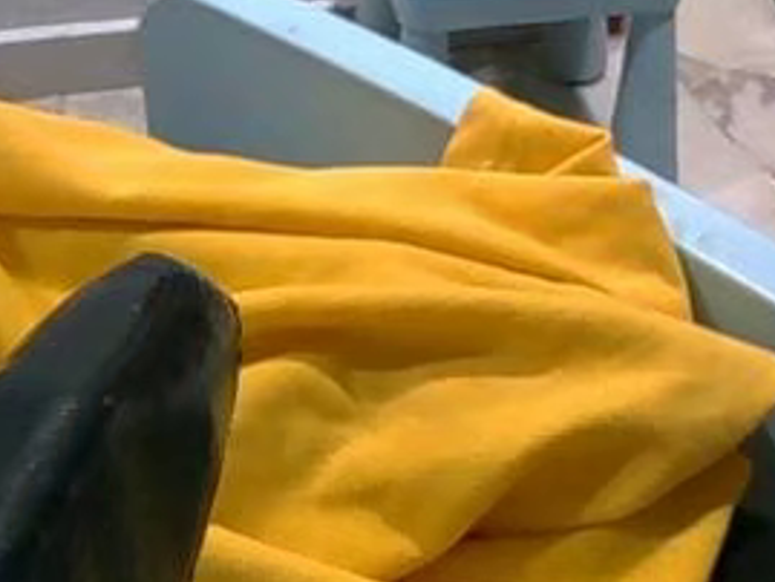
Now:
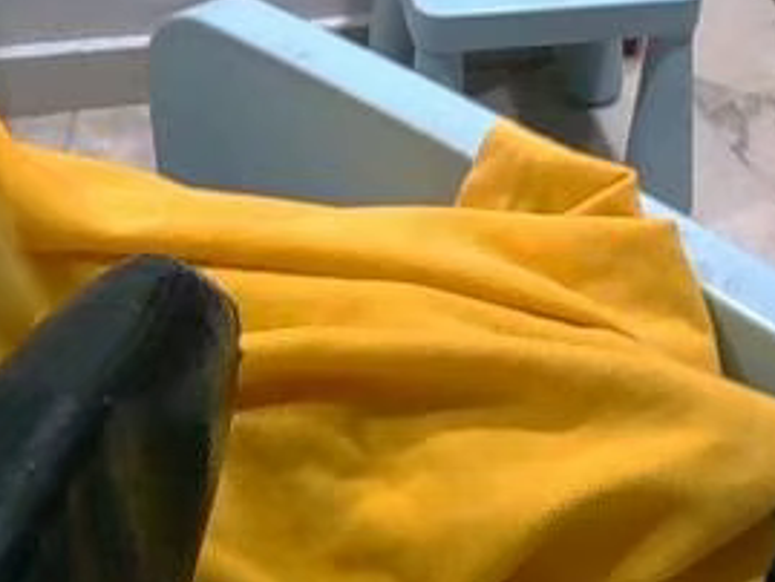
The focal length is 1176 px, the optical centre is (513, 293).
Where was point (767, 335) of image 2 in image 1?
[738, 288]
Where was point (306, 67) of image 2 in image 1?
[296, 41]
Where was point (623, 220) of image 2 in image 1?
[599, 179]
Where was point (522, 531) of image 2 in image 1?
[500, 469]
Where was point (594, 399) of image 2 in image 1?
[568, 343]
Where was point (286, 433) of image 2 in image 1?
[274, 383]
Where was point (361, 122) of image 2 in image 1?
[347, 91]
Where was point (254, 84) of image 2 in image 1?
[243, 57]
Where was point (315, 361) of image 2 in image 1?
[306, 310]
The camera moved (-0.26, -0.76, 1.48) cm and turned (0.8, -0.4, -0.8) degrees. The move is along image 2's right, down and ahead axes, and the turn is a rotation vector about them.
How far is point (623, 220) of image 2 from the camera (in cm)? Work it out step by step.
In image 1: (599, 179)
Lens distortion: small
Corrected for the turn = (599, 179) rotated by (-0.8, 0.4, 0.8) degrees = (609, 197)
Disparity in y = 197 − 220 = -23 px
Pixels from centre = 197 − 293 = -96 px
Depth = (focal length × move down − pixels from centre × move ahead) / disparity = (1176 × (-0.76) − (-96) × 1.48) / (-23) = (-893.76 − (-142.08)) / (-23) = -751.68 / (-23) = 32.7 cm
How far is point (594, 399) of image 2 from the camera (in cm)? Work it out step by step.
In image 1: (568, 343)
Lens distortion: small
Corrected for the turn = (568, 343) rotated by (-0.8, 0.4, 0.8) degrees = (575, 360)
Disparity in y = 360 − 399 = -39 px
Pixels from centre = 360 − 293 = 67 px
Depth = (focal length × move down − pixels from centre × move ahead) / disparity = (1176 × (-0.76) − 67 × 1.48) / (-39) = (-893.76 − 99.16) / (-39) = -992.92 / (-39) = 25.5 cm
